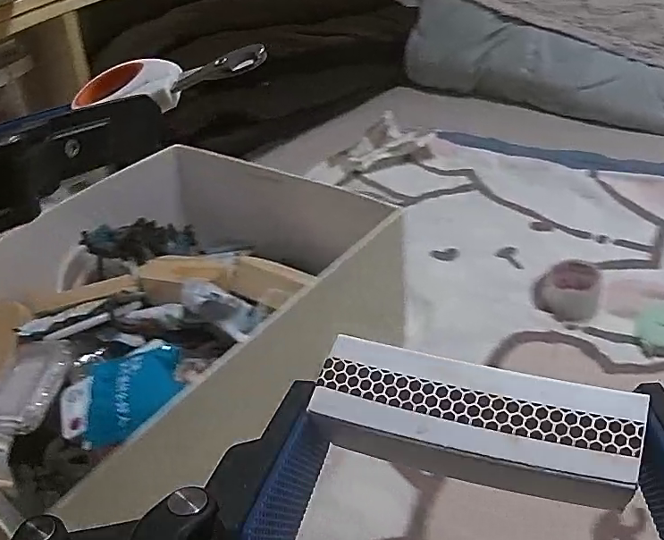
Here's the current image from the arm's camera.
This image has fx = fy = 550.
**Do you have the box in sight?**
yes

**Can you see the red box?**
no

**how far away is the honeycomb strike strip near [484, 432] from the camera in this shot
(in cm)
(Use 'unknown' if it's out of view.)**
9.3cm

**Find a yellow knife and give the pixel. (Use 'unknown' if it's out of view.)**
unknown

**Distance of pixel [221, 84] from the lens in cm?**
68.6cm

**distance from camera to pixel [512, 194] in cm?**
56.5cm

